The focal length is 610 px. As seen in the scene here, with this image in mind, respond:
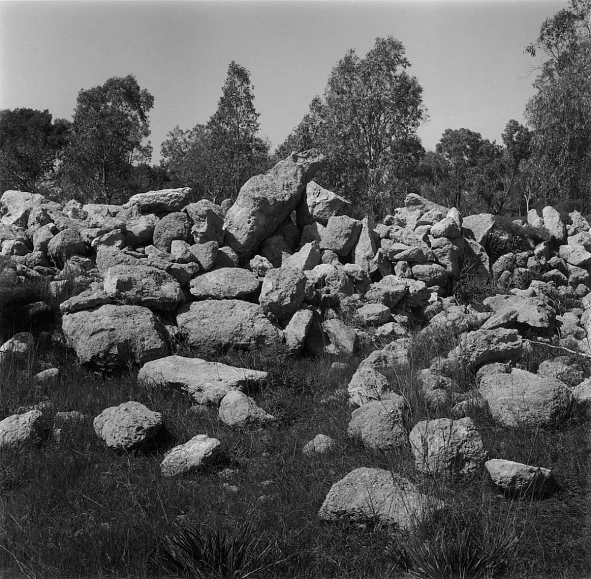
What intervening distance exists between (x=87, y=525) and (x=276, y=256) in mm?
7186

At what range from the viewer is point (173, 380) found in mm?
7117

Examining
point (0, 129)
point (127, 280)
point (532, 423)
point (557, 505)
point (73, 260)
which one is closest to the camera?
point (557, 505)

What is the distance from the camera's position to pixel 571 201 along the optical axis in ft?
75.7

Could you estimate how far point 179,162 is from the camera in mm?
33656

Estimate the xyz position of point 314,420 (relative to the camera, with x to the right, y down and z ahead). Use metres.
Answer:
(0.20, 1.38, 6.45)

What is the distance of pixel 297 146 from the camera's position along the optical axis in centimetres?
2720

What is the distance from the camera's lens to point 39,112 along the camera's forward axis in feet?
106

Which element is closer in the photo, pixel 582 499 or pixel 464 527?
pixel 464 527

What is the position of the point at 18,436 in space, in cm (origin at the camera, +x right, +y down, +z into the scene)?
(-255, 135, 562)

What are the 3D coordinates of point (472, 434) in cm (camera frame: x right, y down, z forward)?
(143, 118, 496)

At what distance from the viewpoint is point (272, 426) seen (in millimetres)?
6125

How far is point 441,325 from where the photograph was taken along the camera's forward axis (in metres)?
8.83

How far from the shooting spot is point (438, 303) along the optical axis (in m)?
10.5

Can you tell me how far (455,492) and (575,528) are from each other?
85 centimetres

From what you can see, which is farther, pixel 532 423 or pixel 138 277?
pixel 138 277

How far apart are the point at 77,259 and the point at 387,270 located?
540 cm

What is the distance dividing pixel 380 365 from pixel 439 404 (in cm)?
136

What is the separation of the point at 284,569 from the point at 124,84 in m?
25.9

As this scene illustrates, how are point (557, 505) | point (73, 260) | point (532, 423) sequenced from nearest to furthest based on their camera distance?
point (557, 505)
point (532, 423)
point (73, 260)

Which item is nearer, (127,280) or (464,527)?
(464,527)

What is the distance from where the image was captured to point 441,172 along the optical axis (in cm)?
4916

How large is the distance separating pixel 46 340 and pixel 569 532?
6695 millimetres
